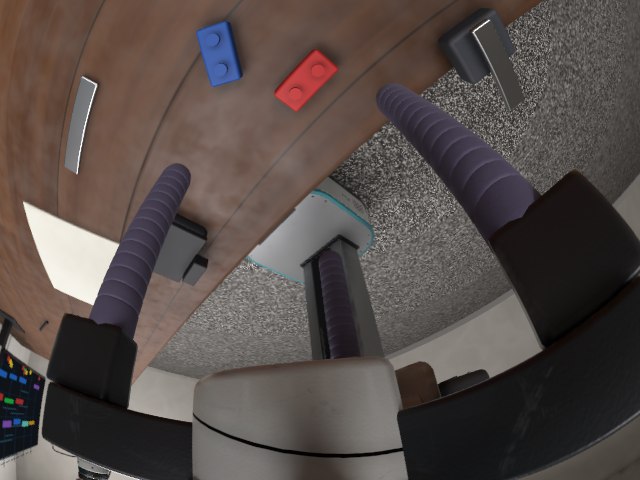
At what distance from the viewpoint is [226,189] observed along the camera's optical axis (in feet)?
0.96

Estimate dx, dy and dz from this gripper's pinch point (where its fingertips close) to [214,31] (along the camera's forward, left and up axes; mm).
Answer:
(12, 78, 146)

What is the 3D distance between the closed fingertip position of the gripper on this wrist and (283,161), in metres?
0.15

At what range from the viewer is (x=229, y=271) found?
0.41 metres

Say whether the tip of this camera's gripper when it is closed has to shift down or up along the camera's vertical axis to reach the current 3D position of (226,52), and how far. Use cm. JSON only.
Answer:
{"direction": "up", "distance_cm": 13.1}

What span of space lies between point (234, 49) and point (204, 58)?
28 millimetres

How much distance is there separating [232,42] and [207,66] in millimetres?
31

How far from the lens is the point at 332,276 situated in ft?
0.52

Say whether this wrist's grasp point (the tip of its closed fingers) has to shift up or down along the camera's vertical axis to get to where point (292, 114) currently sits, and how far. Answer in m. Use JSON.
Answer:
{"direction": "up", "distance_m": 0.097}

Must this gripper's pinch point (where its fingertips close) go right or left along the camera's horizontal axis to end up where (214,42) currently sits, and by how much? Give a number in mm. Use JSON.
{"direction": "left", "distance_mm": 77}

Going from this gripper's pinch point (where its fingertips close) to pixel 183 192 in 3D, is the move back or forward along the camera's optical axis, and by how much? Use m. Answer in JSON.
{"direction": "back", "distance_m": 0.028}

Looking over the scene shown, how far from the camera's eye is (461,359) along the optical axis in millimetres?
2922

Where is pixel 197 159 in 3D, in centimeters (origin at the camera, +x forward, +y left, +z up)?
(25.7, 14.2, 9.3)

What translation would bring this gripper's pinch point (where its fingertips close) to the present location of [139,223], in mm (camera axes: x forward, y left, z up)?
(-57, 57, -26)

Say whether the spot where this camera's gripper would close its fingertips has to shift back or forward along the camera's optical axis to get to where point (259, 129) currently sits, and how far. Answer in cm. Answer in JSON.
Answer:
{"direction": "forward", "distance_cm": 10.8}

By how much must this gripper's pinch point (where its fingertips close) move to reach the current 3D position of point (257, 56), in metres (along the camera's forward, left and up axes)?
(0.051, 0.046, 0.140)

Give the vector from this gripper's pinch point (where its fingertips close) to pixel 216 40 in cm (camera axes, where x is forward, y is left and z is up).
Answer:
(1.6, 7.5, 13.6)

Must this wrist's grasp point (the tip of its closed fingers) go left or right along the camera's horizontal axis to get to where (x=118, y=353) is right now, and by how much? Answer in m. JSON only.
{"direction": "left", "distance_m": 0.045}

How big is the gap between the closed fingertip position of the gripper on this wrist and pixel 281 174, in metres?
0.16

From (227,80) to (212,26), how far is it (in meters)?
0.06
